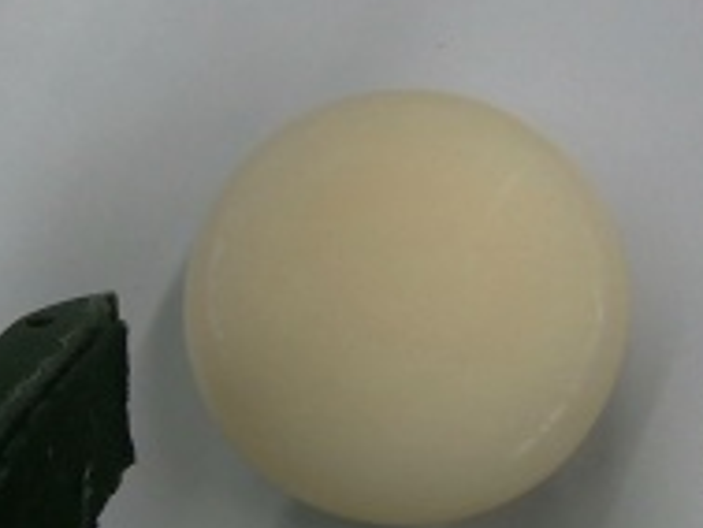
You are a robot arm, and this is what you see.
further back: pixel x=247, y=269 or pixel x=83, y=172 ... pixel x=83, y=172
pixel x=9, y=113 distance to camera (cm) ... 16.6
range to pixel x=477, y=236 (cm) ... 11.3
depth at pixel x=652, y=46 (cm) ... 15.7
